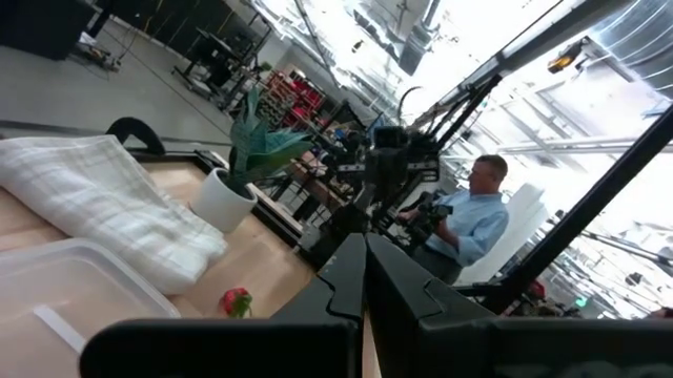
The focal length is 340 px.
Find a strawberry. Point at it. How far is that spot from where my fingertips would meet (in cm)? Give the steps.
Where the fingertips would meet: at (370, 251), depth ≈ 11.0 cm
Strawberry: at (237, 298), depth ≈ 43.9 cm
Forward = object depth - fingertip depth = 43.9 - 11.0 = 32.9 cm
Right of the fingertips ≈ -14.1 cm
Down from the fingertips ≈ 11.9 cm
Straight-line distance = √(forward² + right² + down²) = √(32.9² + (-14.1)² + 11.9²) = 37.7 cm
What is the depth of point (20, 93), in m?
2.240
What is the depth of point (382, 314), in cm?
8.2
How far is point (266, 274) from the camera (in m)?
0.591
